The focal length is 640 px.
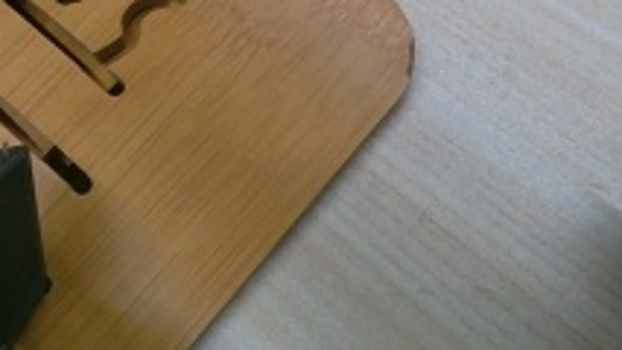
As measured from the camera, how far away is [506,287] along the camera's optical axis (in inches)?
3.97

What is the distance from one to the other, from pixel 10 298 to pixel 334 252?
0.048 m

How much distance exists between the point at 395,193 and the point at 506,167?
19 mm

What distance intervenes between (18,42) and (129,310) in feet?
0.155

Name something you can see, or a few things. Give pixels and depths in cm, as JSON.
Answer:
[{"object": "wooden board", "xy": [112, 42], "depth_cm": 10.2}]

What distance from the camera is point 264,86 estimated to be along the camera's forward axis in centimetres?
10.3

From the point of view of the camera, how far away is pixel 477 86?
111 millimetres

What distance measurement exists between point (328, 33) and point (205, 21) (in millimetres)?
21

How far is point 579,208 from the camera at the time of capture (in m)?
0.104

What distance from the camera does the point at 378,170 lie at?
0.352ft

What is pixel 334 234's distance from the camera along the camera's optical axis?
0.342 ft

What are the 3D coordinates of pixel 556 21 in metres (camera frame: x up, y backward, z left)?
(0.028, -0.115, -0.044)

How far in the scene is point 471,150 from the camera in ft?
0.354

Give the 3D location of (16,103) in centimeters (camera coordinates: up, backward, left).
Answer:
(1.2, -10.0, 4.7)

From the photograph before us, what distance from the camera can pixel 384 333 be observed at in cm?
9.9
